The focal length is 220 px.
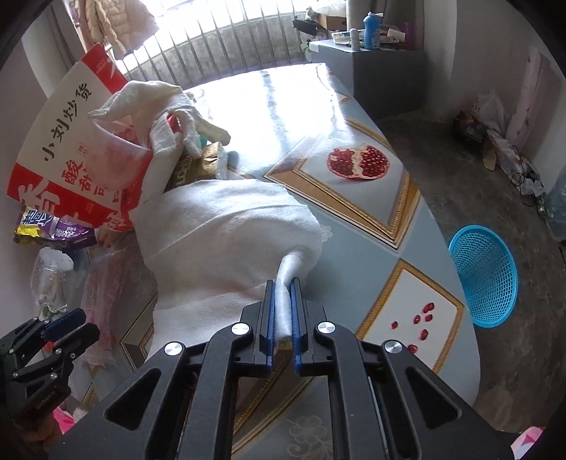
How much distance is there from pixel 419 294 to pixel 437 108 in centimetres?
138.9

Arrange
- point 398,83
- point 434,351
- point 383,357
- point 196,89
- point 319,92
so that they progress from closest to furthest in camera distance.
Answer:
point 383,357 < point 434,351 < point 319,92 < point 196,89 < point 398,83

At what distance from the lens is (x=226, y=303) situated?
133 millimetres

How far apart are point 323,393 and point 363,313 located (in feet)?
0.207

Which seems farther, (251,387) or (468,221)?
(468,221)

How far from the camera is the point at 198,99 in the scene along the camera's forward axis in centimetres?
40.6

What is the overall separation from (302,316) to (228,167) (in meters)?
0.209

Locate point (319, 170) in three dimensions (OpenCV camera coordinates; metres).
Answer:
(0.039, -0.065, 0.215)

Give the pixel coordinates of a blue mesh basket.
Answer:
[485,276]

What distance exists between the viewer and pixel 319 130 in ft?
0.822

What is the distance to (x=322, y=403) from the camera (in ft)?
0.365

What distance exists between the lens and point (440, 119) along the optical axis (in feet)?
3.024

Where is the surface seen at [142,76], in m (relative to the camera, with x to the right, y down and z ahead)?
(-1.539, -1.732, 1.545)

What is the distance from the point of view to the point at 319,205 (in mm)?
192

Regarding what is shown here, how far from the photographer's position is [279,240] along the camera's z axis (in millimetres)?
135

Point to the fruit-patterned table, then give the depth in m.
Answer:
[354,226], 0.175 m

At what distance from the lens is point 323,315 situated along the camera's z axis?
3.51 inches

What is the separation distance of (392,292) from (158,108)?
285mm

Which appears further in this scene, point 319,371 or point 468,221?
point 468,221
